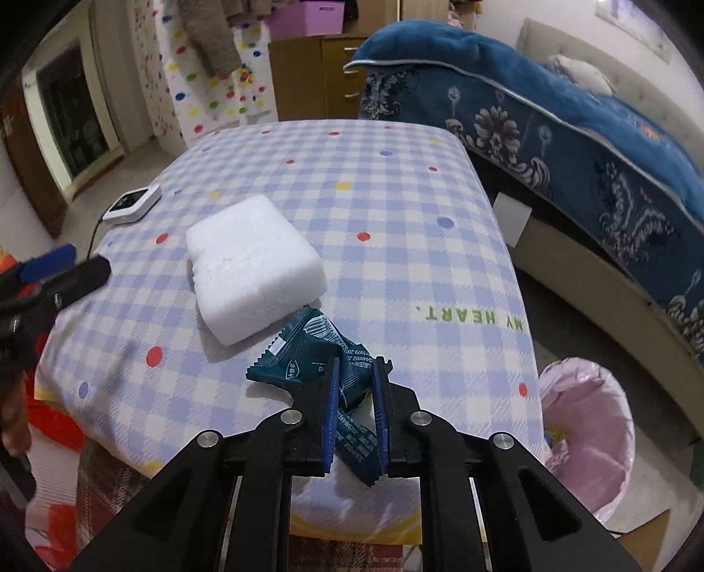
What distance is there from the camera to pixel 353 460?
10.9 cm

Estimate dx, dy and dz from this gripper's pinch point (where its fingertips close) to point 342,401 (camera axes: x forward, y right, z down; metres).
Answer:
(-0.012, -0.007, 0.010)

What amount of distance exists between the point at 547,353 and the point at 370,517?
2.316ft

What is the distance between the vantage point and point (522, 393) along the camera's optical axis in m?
0.14

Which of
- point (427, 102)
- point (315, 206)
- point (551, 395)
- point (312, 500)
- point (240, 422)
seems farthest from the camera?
point (427, 102)

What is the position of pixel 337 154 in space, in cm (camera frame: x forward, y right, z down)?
(28.8, -2.1, -17.1)

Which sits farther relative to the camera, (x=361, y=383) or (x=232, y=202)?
(x=232, y=202)

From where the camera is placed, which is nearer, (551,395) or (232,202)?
(232,202)

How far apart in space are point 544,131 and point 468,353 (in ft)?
1.41

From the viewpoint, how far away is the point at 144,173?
1.31m

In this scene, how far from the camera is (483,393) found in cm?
13.4

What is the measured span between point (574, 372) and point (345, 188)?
387 millimetres

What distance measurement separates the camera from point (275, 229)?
0.16m

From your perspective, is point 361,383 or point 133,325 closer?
point 361,383

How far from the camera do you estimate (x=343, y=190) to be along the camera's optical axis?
0.786ft

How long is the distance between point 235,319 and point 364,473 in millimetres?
101

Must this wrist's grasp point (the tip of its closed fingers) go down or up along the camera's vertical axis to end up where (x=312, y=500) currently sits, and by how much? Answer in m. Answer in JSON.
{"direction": "down", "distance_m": 0.060}

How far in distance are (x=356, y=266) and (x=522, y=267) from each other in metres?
0.55

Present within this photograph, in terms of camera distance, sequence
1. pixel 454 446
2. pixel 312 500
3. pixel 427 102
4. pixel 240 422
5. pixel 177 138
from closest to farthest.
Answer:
pixel 454 446, pixel 312 500, pixel 240 422, pixel 427 102, pixel 177 138

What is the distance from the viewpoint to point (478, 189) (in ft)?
0.87

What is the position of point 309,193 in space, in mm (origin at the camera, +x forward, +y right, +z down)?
(238, -44, -99)

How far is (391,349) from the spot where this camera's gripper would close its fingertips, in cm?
2.9

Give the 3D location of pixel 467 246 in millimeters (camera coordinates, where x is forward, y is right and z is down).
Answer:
(199, 88, -42)

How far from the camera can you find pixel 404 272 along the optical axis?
0.18 metres

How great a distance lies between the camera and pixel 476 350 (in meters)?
0.15

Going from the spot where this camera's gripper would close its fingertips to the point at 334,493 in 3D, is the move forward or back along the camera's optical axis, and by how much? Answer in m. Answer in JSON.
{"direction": "back", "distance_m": 0.024}

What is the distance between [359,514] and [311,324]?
0.331ft
